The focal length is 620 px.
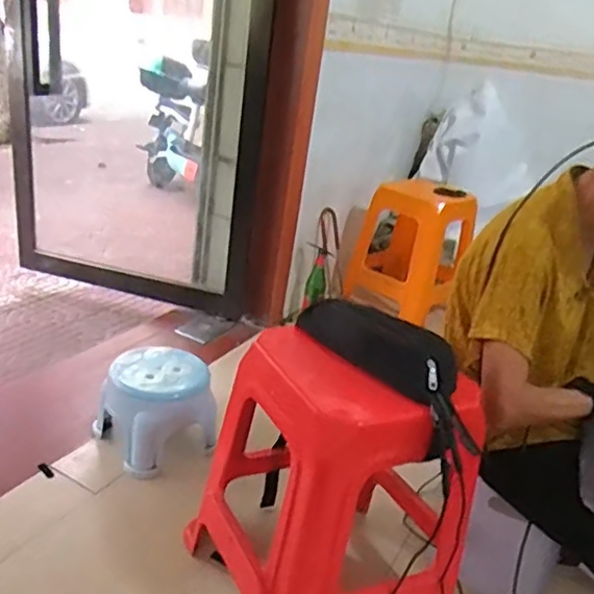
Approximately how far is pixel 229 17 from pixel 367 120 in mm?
766

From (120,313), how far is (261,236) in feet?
1.73

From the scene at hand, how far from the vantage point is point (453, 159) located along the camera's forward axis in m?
2.63

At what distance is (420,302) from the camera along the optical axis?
2183mm

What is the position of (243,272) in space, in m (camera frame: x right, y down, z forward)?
(-0.175, -0.076, 1.989)

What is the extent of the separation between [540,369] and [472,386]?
21.1 centimetres

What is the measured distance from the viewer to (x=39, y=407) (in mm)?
1445

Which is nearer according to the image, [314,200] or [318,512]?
[318,512]

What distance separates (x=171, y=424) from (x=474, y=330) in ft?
2.21

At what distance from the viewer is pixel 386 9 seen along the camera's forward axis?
84.36 inches

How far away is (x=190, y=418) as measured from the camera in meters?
1.35

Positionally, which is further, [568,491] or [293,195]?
[293,195]

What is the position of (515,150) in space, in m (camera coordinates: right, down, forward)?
(0.875, -0.586, 2.652)

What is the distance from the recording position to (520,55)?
255.8cm

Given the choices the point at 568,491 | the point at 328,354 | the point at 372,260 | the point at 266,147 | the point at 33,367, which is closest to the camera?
the point at 328,354

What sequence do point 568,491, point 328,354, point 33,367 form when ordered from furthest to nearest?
1. point 33,367
2. point 568,491
3. point 328,354

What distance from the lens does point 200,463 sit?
4.377 ft

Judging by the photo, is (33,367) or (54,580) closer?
(54,580)

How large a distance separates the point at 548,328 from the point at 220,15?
1406 mm

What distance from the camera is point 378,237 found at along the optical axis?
2602 millimetres

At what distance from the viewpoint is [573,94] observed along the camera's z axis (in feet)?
8.31

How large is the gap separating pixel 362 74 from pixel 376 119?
0.23 metres

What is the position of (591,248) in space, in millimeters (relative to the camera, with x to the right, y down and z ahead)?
(494, -79, 1107)
